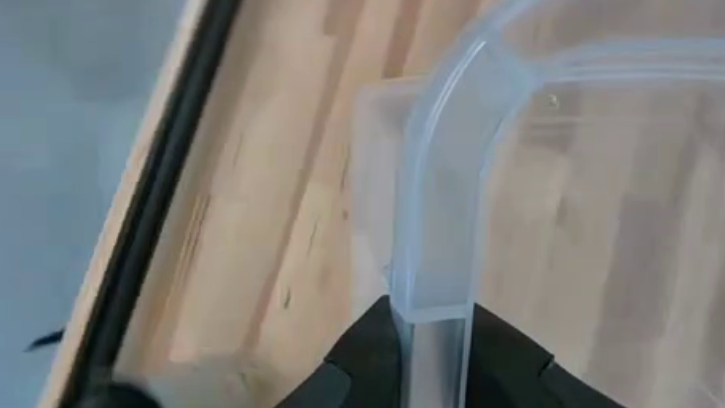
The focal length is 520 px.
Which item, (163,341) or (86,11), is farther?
(86,11)

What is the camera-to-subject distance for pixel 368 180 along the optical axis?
0.373 meters

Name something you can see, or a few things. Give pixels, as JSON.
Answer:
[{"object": "bin wall", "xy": [429, 227]}]

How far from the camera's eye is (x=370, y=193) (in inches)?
14.62

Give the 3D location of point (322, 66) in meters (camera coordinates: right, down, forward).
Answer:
(-0.030, -0.103, 0.395)

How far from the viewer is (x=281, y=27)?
1.330 ft

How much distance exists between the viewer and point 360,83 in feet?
1.277

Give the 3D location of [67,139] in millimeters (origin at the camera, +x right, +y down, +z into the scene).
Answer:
(-749, -163, 1343)

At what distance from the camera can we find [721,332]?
326 millimetres

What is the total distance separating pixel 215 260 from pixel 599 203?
274 millimetres

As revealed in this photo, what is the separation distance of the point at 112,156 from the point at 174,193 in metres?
1.059

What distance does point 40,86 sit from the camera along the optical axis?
138.3cm

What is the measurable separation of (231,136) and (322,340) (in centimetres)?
16.5

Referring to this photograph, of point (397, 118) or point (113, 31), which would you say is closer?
point (397, 118)

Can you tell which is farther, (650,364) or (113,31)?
(113,31)

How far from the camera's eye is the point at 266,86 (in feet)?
1.302

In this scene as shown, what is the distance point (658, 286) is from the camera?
0.337 m

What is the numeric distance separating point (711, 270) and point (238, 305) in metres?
0.325
